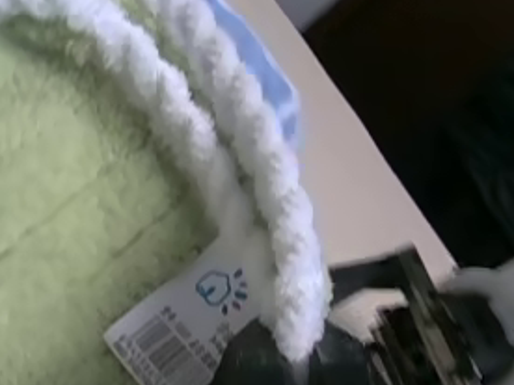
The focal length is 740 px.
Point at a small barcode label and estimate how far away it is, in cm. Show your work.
Location: (189, 331)
Opposite edges: (138, 384), (248, 292)
Apparent size = √((248 − 138)² + (384 − 292)²) = 143 px
Actual size ≈ 2.4 cm
Distance = focal length × actual size ÷ apparent size = 740 × 2.4 ÷ 143 = 12.4 cm
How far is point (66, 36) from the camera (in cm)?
11.1
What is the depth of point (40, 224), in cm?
12.1
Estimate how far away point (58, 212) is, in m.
0.121
